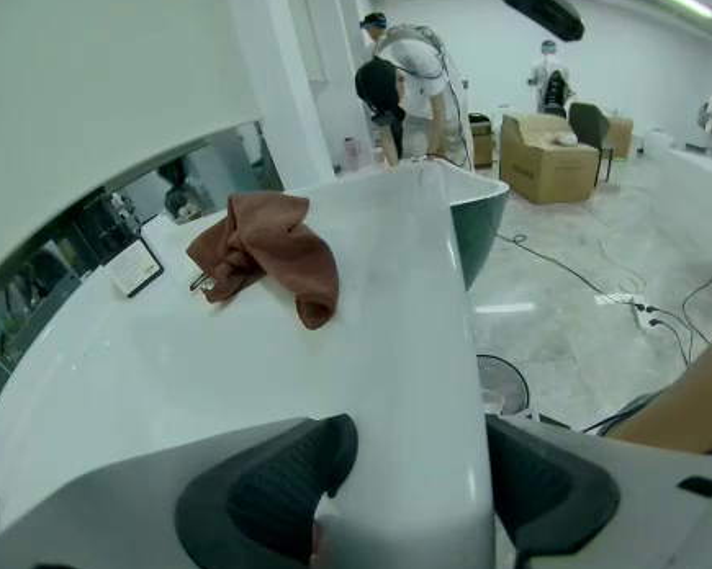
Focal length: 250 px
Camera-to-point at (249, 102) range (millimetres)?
Roughly 882 millimeters.
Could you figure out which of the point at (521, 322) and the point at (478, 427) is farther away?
Farther: the point at (521, 322)
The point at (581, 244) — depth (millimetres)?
1167 millimeters or so.
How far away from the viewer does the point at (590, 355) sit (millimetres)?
About 687 millimeters.
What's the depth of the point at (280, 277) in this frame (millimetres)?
172 millimeters.
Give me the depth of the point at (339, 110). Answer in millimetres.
That's 1728 millimeters.
